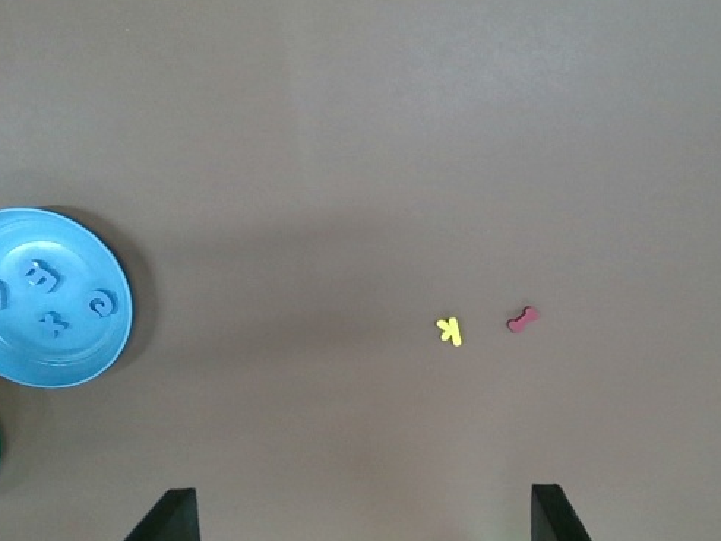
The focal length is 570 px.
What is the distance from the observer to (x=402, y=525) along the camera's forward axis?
0.692m

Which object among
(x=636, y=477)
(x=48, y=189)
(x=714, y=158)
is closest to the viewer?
(x=714, y=158)

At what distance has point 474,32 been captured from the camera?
55.4cm

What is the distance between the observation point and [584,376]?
0.632 m

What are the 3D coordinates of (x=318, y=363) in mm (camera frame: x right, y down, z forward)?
(-47, 106, 646)

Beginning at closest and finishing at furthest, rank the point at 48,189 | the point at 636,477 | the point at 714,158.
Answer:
the point at 714,158, the point at 48,189, the point at 636,477

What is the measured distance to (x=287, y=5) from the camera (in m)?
0.559

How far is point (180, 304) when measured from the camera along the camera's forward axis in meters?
0.638

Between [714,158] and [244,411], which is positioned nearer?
[714,158]

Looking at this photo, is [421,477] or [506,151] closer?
[506,151]

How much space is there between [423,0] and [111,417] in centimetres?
57.2

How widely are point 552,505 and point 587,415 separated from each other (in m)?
0.576

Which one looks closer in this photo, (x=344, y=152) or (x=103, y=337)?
(x=344, y=152)

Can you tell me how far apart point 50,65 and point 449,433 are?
1.886 feet

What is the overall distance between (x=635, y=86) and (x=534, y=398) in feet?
1.160

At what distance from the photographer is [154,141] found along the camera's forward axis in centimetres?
59.7

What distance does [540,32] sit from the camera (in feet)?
1.805

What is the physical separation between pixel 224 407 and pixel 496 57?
19.06 inches

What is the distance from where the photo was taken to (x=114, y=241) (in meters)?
0.625

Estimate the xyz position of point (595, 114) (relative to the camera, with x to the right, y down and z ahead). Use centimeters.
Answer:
(24.0, -15.9, 56.4)

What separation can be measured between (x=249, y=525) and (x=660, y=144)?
2.134 feet

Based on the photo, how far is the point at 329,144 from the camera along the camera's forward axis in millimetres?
588

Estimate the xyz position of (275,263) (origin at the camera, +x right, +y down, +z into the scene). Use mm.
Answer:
(-91, -7, 621)
